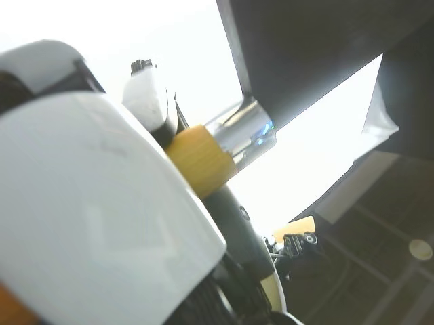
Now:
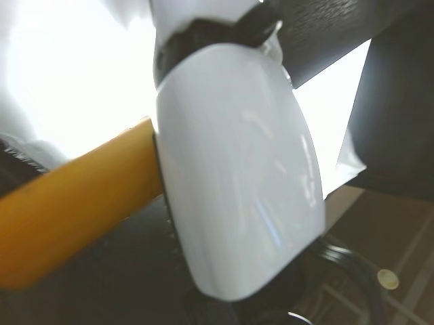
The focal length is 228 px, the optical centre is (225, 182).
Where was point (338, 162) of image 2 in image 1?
[366, 125]
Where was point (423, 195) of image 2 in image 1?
out of view
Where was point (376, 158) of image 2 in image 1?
[412, 117]
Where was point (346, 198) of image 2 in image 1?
[376, 166]
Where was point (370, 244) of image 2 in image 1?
[402, 214]
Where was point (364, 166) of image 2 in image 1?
[396, 128]
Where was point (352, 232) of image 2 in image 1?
[383, 202]
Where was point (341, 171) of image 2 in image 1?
[369, 134]
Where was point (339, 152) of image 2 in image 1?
[366, 115]
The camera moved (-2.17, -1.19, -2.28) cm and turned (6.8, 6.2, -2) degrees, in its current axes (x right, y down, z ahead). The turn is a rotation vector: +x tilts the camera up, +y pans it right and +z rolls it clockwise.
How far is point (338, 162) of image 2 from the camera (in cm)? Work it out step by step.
In image 1: (366, 125)
Lens distortion: too large to triangulate
Depth by eye ≈ 68.3 cm
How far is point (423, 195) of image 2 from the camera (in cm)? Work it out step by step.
In image 1: out of view, so can't triangulate
Depth by eye ≈ 89.9 cm
